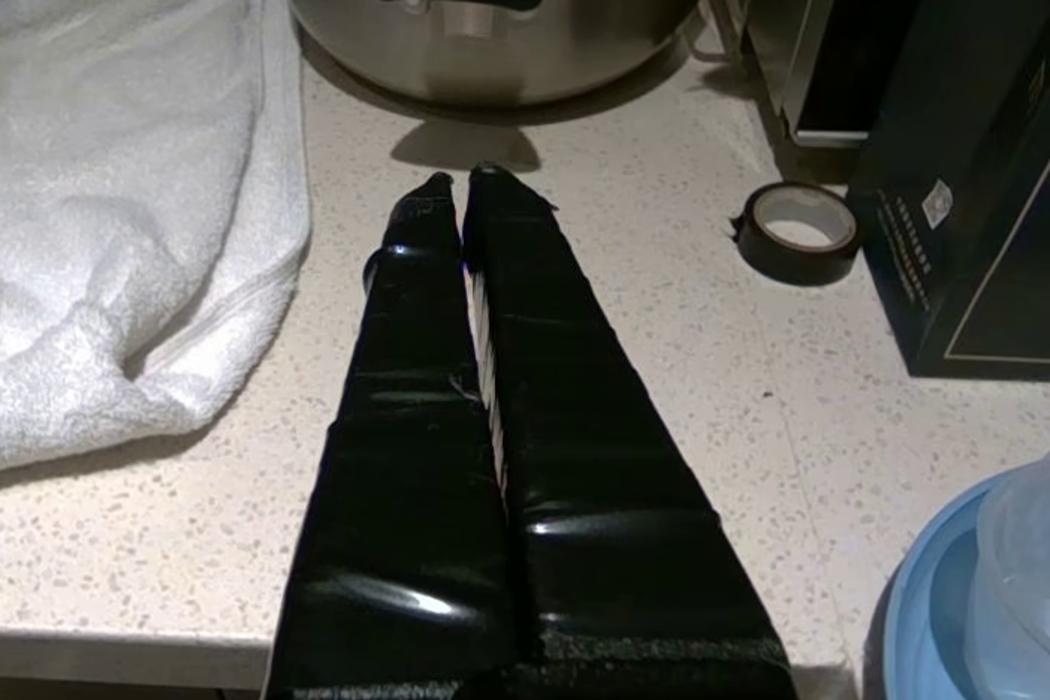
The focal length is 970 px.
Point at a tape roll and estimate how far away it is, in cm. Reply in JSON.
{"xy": [793, 225], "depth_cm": 45.1}
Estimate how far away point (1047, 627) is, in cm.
29.6
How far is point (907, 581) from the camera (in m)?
0.308
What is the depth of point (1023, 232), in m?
0.344
